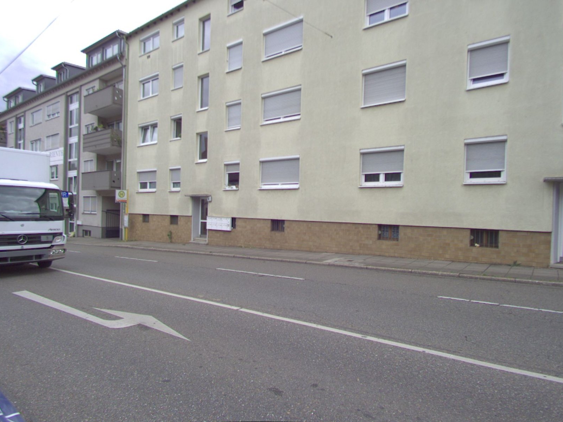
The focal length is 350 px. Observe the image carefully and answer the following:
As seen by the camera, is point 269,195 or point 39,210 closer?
point 39,210

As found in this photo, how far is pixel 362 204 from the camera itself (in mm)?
13233

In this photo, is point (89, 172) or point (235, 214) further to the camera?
point (89, 172)

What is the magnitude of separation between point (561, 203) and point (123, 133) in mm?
23301

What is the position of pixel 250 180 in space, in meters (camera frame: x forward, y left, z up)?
(16.50, 1.49, 1.39)

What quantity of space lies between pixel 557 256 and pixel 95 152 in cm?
2608

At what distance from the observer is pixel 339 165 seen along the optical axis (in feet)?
45.2

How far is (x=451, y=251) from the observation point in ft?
37.8

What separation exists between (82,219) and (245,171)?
17.5m

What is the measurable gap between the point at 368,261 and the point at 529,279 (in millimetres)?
4282

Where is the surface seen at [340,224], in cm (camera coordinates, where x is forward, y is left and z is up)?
(1380, -227, -49)

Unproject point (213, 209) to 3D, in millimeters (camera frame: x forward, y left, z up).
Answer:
(17915, 3508, 82)

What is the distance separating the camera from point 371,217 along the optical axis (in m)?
13.0

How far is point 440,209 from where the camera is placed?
11.7m

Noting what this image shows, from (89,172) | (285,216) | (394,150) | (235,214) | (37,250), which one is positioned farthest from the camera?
(89,172)

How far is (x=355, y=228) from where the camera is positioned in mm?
13399

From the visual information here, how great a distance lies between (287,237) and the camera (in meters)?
15.3

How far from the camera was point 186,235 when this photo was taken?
19.3 m

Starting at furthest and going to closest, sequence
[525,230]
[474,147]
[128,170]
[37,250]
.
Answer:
[128,170], [474,147], [525,230], [37,250]

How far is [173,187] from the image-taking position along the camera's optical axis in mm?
20446

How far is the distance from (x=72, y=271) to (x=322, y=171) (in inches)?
370

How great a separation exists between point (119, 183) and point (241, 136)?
11205 millimetres

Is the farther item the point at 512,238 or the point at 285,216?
the point at 285,216
